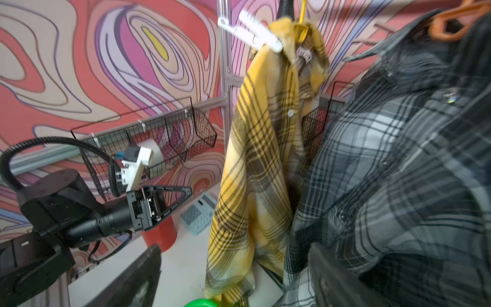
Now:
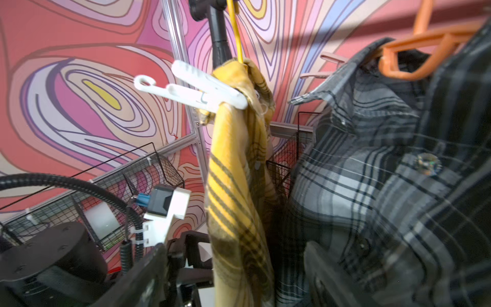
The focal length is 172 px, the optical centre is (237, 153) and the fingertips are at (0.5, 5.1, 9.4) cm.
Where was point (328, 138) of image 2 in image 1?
[370, 92]
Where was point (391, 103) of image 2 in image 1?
[431, 62]
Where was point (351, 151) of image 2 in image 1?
[391, 97]
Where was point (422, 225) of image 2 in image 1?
[435, 134]
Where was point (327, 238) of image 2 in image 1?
[353, 167]
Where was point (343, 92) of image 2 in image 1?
[393, 51]
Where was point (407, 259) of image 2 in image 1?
[419, 158]
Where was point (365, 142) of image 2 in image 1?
[404, 89]
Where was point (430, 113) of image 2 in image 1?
[459, 56]
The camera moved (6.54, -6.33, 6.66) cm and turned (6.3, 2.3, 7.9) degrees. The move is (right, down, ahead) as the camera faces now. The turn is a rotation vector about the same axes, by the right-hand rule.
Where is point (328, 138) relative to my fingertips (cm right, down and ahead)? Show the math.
In image 1: (370, 92)
Lens distortion: small, but non-square pixels can throw off triangulation
Depth by eye ≈ 19.6 cm
Right of the camera ≈ 10.5 cm
Down from the camera ≈ -1.6 cm
Offset = (right, down, depth) - fingertips = (10.5, -1.6, 19.6) - (0.5, 5.1, 9.4) = (10.0, -6.7, 10.2) cm
Between the fingers? no
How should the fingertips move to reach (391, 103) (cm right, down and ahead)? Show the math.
In image 1: (431, 62)
Lens distortion: small, but non-square pixels can throw off triangulation
Depth by eye ≈ 13.9 cm
Right of the camera ≈ 12.6 cm
Down from the camera ≈ -3.8 cm
Offset = (right, down, depth) - fingertips = (12.6, -3.8, 13.9) - (0.5, 5.1, 9.4) = (12.1, -8.9, 4.5) cm
Between the fingers? no
